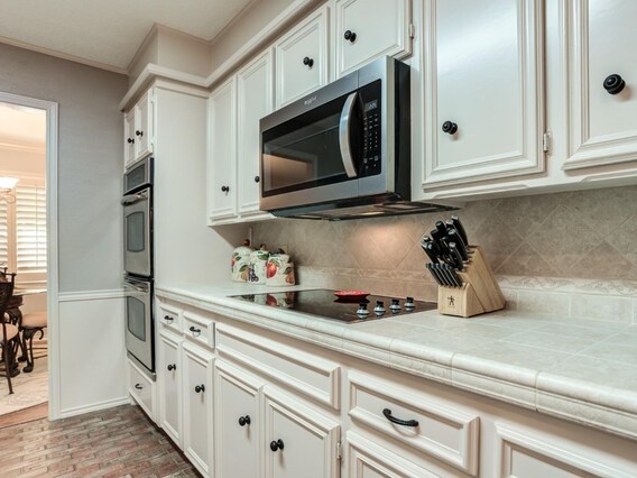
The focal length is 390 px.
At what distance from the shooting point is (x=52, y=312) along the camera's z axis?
2726 mm

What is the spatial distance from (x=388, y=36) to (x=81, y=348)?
2812 millimetres

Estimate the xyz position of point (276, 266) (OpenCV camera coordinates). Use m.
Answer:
(-0.24, 0.16, 2.26)

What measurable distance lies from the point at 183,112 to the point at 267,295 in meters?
1.43

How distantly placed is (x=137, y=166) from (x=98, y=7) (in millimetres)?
898

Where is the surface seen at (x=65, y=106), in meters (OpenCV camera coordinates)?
(-1.75, -0.92, 2.80)

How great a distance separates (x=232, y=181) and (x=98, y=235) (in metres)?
1.25

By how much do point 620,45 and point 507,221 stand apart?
62 centimetres

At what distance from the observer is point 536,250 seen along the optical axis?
1250 millimetres

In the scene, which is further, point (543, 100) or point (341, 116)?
point (341, 116)

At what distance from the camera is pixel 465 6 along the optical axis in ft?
3.68

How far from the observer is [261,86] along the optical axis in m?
2.04

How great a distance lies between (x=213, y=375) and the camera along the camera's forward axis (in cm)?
174

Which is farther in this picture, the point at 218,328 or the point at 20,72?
the point at 20,72

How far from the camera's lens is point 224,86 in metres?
2.40

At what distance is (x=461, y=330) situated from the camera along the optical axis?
1003 mm

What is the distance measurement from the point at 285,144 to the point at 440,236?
87 cm

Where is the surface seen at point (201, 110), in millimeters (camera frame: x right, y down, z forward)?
(-765, -840, 2614)

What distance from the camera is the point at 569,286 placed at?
46.0 inches

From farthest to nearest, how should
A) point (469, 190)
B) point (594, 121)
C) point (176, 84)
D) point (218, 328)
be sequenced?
point (176, 84), point (218, 328), point (469, 190), point (594, 121)

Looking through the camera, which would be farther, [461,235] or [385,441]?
[461,235]

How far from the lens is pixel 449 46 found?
3.81 ft

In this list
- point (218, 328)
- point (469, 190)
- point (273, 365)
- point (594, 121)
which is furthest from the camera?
point (218, 328)
